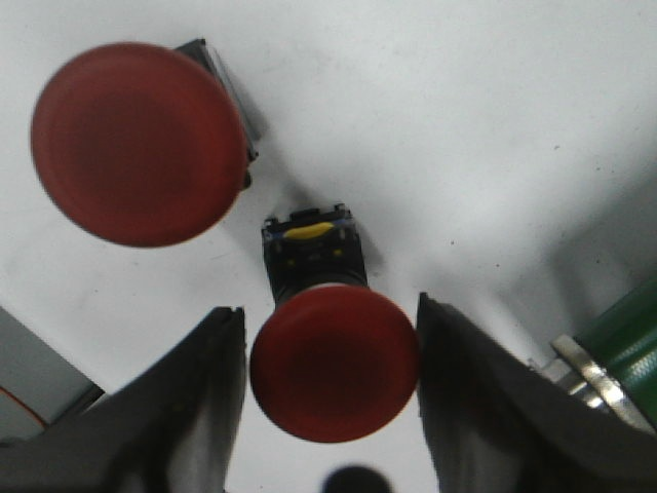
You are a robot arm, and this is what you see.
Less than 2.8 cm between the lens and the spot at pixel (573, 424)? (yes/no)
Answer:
No.
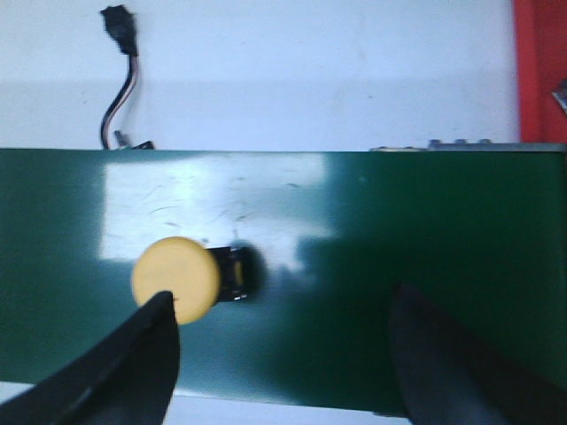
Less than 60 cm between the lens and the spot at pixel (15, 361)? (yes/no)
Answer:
Yes.
